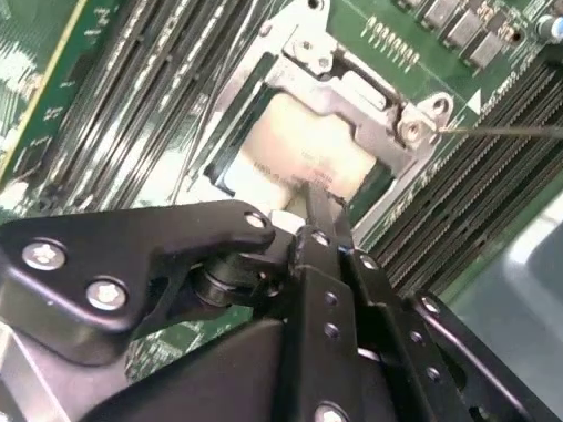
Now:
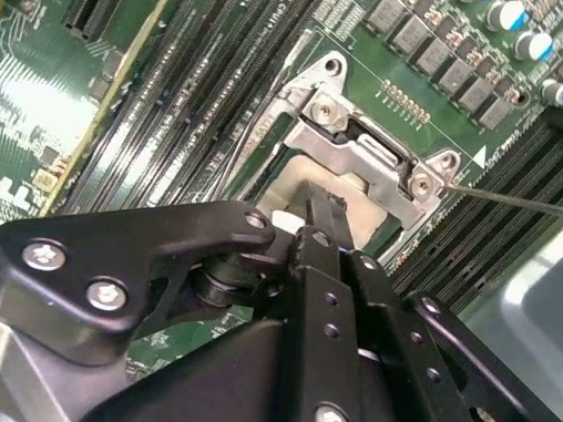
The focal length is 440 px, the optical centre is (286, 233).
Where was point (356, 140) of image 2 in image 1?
[340, 78]
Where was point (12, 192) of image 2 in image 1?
[3, 134]
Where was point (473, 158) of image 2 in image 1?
[468, 103]
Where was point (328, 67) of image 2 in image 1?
[311, 3]
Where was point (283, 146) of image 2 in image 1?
[265, 85]
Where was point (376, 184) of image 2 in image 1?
[362, 126]
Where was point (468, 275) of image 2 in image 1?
[467, 231]
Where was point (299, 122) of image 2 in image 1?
[281, 59]
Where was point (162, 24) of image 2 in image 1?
out of view
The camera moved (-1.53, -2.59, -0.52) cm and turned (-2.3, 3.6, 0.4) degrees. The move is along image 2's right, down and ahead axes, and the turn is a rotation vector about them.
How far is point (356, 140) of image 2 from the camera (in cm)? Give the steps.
Match in image 1: (340, 78)
Lens distortion: small
With the camera's turn undone = (340, 78) rotated by (2.3, -3.6, -0.4) degrees = (312, 59)
Disparity in y = 59 − 140 = -81 px
Pixels from centre = 59 − 233 = -174 px
Depth = (focal length × move down − pixels from centre × move ahead) / disparity = (440 × (-2.59) − (-174) × (-0.52)) / (-81) = (-1139.6 − 90.48) / (-81) = -1230.08 / (-81) = 15.2 cm
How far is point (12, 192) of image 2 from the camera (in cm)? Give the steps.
Match in image 1: (3, 134)
Lens distortion: small
With the camera's turn undone = (3, 134) rotated by (2.3, -3.6, -0.4) degrees = (-42, 113)
Disparity in y = 113 − 192 = -79 px
Pixels from centre = 113 − 233 = -120 px
Depth = (focal length × move down − pixels from centre × move ahead) / disparity = (440 × (-2.59) − (-120) × (-0.52)) / (-79) = (-1139.6 − 62.4) / (-79) = -1202 / (-79) = 15.2 cm
